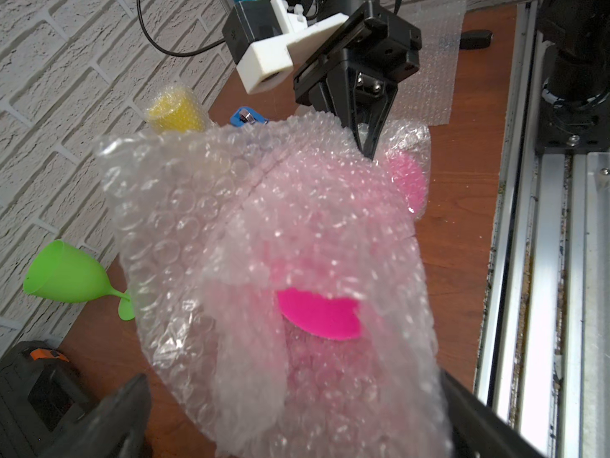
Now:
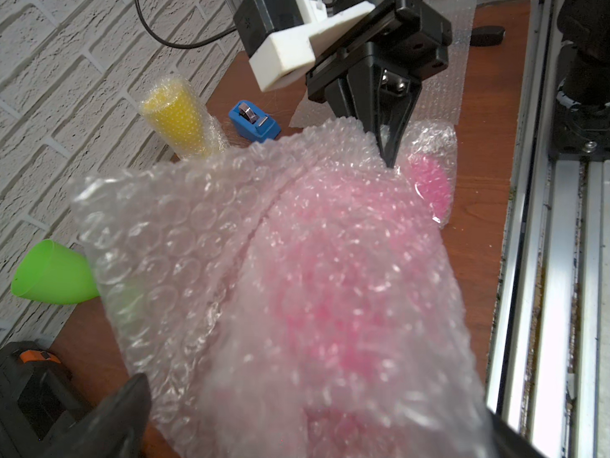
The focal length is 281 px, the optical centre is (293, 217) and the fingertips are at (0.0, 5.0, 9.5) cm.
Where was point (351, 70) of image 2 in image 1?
[329, 74]
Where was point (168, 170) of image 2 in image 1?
[175, 137]
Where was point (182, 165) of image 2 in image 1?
[186, 134]
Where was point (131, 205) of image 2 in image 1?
[144, 163]
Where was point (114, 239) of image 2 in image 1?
[130, 191]
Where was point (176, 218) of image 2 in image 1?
[180, 179]
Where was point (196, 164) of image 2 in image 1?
[197, 135]
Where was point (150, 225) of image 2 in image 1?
[159, 183]
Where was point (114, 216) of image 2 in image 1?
[130, 171]
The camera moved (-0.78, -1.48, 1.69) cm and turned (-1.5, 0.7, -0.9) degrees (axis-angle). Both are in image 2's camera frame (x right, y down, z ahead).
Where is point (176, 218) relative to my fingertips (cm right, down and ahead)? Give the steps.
Same point in image 1: (180, 179)
Lens distortion: small, but non-square pixels can throw off triangulation
Depth by eye ≈ 8.7 cm
Right of the camera = (x - centre x) * depth / focal length = (176 - 293) * 8.7 / 281 = -3.6 cm
Down from the camera = (y - centre y) * depth / focal length = (218 - 217) * 8.7 / 281 = 0.0 cm
Offset = (right, down, depth) - fingertips = (-3.6, 0.0, 8.7) - (0.0, 5.0, 9.5) = (-3.6, -5.0, -0.8) cm
Between the fingers? no
